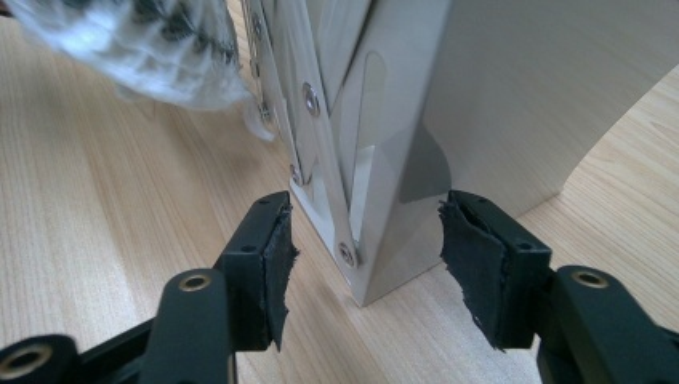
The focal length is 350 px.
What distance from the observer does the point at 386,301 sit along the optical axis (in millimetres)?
159

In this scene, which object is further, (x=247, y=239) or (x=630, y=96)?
(x=630, y=96)

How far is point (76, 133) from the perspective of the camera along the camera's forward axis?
0.709 feet

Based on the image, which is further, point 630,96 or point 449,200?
point 630,96

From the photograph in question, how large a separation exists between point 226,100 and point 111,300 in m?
0.10

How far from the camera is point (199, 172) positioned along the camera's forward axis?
0.20m

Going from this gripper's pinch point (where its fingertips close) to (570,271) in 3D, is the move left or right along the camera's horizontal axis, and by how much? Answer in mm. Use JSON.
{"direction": "right", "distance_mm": 36}

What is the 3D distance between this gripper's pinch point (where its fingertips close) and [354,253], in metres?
0.02

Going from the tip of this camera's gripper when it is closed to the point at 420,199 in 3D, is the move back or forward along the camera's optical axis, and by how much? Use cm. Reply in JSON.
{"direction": "back", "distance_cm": 2.1}

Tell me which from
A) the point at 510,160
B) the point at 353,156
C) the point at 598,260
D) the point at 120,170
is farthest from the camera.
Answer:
the point at 120,170

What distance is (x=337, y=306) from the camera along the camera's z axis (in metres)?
0.16

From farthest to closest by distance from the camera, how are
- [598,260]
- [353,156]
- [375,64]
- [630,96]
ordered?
[598,260]
[630,96]
[353,156]
[375,64]

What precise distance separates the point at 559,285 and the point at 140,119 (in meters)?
0.24

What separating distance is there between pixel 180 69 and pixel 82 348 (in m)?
0.12

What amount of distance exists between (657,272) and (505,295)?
159 millimetres

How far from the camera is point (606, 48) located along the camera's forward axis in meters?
0.09

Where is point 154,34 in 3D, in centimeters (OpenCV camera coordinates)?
(-6.7, -5.8, 12.6)

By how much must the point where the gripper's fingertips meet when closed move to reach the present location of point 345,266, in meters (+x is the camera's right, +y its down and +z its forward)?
(-0.006, 0.026, 0.040)

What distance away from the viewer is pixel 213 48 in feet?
0.48

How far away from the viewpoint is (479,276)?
0.271 feet

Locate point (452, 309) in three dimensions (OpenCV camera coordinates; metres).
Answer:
(0.052, 0.054, 0.158)

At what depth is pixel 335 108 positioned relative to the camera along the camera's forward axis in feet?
0.29

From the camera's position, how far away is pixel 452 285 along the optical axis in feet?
0.54

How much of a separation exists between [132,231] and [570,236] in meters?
0.23

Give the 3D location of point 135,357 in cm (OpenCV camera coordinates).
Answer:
(-3.7, 3.0, 6.3)

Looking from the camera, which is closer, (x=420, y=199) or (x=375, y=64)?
(x=375, y=64)

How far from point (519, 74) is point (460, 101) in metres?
0.02
